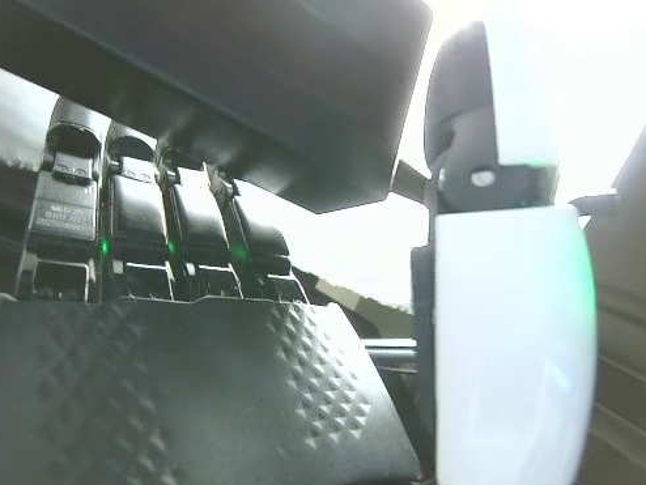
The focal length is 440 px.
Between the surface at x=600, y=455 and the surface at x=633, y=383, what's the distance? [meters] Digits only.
0.31
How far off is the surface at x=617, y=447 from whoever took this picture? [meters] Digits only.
1.55
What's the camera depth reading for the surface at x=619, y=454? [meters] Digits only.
1.56
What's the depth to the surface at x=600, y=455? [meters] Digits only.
1.60
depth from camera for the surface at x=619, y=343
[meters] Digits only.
1.65
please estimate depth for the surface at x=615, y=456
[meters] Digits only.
1.57
